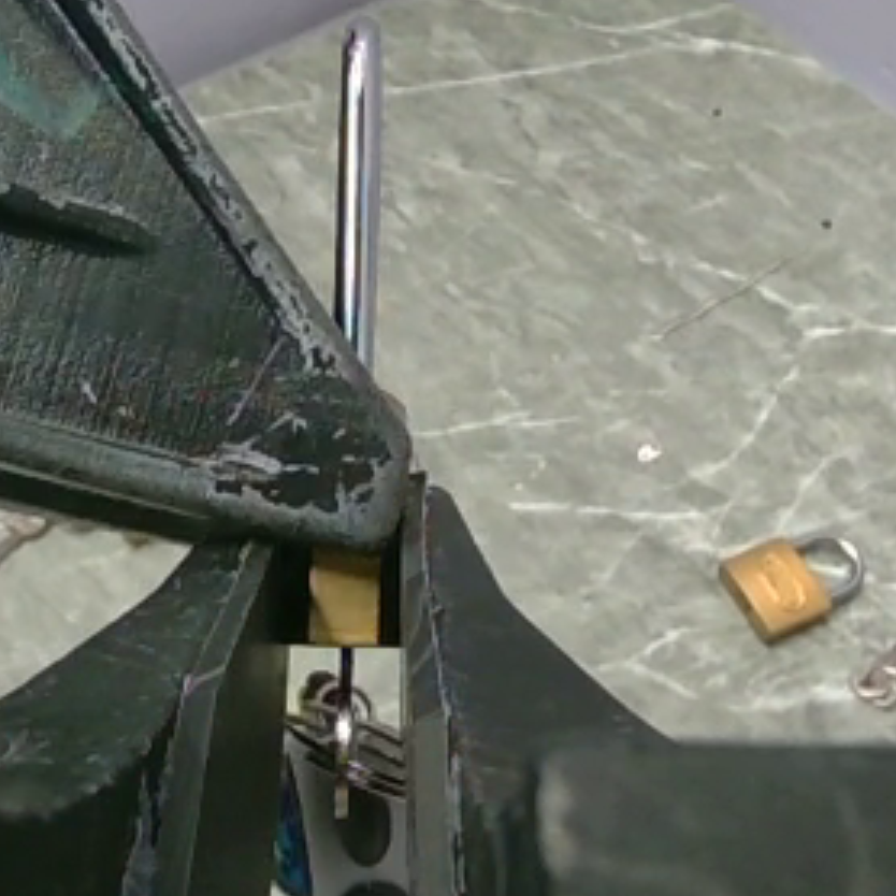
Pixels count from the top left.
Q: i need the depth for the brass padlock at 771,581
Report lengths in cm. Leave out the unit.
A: 51.6
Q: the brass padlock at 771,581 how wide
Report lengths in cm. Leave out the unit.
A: 3.6
